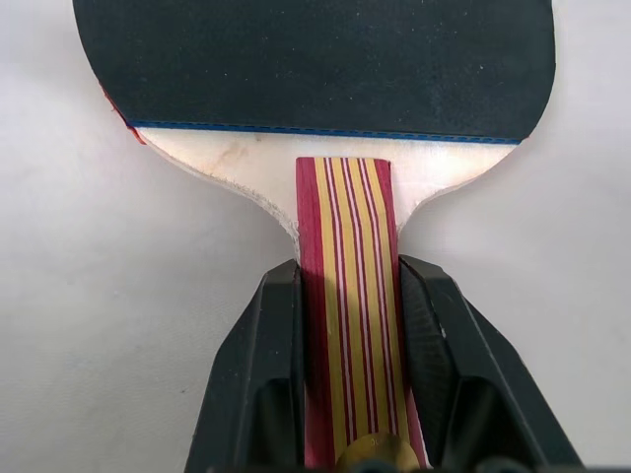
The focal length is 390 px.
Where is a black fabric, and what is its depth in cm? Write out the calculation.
Location: (446, 68)
Opposite edges: (94, 69), (554, 69)
Span in the image = 554 - 94 = 460 px
Physical span ≈ 13.6 cm
Distance = focal length × physical span / span in the image = 390 × 13.6 / 460 = 11.5 cm
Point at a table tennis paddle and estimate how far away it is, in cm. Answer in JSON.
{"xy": [428, 89], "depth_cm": 11.2}
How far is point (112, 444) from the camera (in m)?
0.10
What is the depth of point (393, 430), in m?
0.08
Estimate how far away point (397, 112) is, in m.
0.11
